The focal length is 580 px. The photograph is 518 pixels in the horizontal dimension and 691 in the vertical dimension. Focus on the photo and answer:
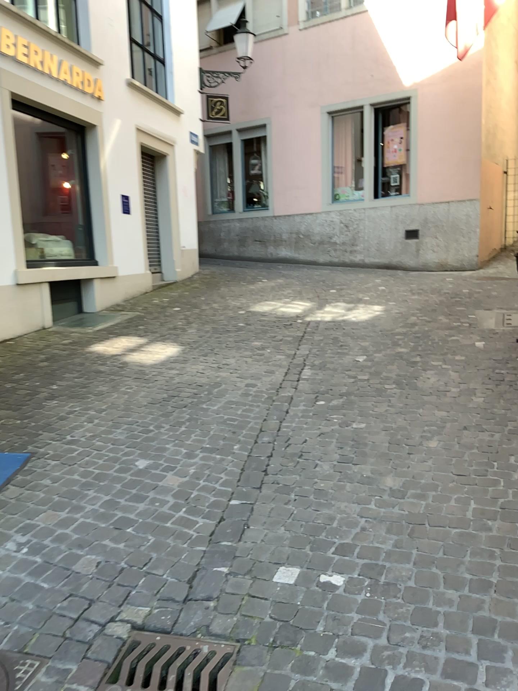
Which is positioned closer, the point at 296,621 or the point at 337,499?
the point at 296,621

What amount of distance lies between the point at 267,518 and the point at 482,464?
3.82 ft

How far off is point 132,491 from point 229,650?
3.95 ft

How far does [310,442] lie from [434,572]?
1380 millimetres

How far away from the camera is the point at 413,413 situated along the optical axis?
3750mm

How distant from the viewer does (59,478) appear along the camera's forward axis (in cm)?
307

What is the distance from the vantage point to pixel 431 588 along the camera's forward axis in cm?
206

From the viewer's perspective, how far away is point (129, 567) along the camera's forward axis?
2338 millimetres

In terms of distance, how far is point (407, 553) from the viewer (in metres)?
2.28

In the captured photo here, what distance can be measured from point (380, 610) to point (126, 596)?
94cm

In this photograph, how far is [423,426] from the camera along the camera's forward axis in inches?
138

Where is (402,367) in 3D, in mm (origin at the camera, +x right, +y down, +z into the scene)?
(1173, 195, 4762)

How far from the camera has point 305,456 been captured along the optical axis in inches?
129

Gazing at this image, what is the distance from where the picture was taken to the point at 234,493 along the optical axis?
2912 millimetres

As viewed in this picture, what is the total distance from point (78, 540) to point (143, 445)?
993mm

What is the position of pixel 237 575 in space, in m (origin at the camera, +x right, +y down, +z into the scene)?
(-0.09, 0.91, 2.26)

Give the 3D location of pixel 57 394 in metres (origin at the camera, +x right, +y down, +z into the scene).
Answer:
(-1.54, 0.38, 4.36)

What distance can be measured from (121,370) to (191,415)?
1290 mm

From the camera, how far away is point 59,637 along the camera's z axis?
6.51ft
